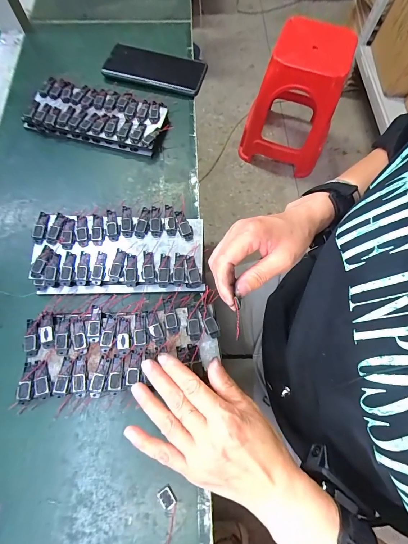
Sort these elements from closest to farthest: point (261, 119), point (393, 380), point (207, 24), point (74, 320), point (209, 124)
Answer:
point (393, 380), point (74, 320), point (261, 119), point (209, 124), point (207, 24)

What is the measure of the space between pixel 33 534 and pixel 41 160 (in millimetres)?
442

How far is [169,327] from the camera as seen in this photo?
293 millimetres

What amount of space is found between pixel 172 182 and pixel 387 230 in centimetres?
27.2

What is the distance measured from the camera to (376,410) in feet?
0.62

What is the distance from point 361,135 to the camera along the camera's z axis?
4.279 feet

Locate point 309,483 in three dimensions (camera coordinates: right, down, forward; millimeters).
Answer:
(89, 178, 227)

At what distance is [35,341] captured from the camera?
286 millimetres

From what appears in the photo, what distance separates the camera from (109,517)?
0.25 meters

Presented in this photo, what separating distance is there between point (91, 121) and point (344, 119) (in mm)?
1470

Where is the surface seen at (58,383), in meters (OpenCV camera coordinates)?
(-0.146, 0.112, 0.270)

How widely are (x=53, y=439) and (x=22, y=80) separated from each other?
53.5 cm

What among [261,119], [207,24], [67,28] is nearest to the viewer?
[67,28]

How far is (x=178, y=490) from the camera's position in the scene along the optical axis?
0.26 m

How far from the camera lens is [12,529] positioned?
0.818 feet

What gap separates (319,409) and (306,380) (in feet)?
0.11

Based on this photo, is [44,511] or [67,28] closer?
[44,511]

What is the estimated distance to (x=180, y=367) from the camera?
25.5 cm

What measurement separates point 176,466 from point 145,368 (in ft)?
0.29

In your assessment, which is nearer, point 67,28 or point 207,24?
point 67,28

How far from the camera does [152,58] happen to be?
0.47 metres

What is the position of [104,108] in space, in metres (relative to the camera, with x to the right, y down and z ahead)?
(-0.147, -0.244, 0.401)

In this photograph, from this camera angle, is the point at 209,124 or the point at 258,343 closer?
the point at 258,343
